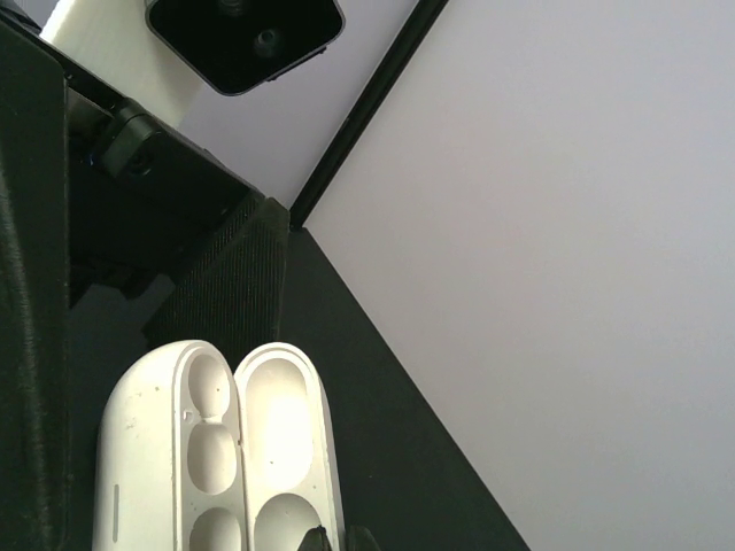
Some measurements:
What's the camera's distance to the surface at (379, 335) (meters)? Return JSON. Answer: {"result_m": 0.849}
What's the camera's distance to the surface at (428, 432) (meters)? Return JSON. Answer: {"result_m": 0.739}
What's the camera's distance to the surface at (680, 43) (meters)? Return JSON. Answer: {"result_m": 0.589}
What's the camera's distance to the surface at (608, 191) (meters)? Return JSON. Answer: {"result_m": 0.637}
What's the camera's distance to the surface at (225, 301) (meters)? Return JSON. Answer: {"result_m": 0.147}
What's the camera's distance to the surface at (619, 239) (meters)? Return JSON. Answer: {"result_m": 0.628}
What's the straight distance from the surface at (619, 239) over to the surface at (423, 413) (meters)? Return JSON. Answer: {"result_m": 0.363}
